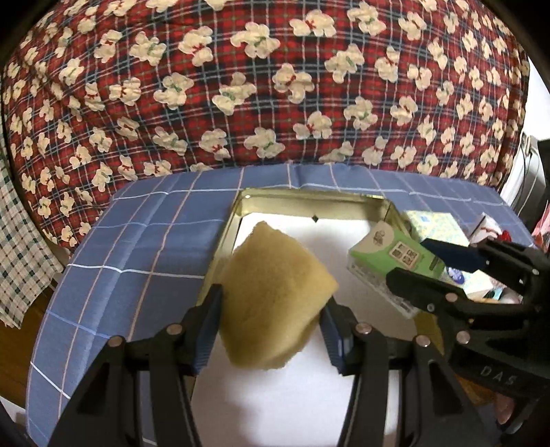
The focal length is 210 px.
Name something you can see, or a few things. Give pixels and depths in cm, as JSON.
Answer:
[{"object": "yellow sponge", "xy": [275, 299], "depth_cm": 8.7}, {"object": "blue checked cloth", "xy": [138, 248], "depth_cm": 25.2}, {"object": "gold tin tray", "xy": [309, 197], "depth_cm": 25.6}]

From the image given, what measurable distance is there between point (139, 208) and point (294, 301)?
34.8 centimetres

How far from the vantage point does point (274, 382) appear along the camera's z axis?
0.134 metres

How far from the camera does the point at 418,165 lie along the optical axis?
0.419 meters

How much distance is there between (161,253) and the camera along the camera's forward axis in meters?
0.244

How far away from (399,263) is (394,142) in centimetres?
39.5

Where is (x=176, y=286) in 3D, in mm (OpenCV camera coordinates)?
(-101, 56, 210)

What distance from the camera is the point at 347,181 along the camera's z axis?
369mm

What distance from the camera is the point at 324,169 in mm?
394

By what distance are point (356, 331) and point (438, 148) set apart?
572 millimetres

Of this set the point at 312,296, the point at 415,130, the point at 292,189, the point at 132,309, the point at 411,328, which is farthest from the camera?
the point at 415,130

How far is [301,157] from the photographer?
1.330 feet

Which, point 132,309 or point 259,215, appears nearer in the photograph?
point 132,309

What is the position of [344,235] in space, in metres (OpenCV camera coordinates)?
(0.095, 0.000, 0.251)

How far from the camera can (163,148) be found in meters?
0.373

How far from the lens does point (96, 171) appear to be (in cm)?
38.9

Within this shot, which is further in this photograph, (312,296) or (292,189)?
(292,189)

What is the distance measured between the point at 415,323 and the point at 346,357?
151mm
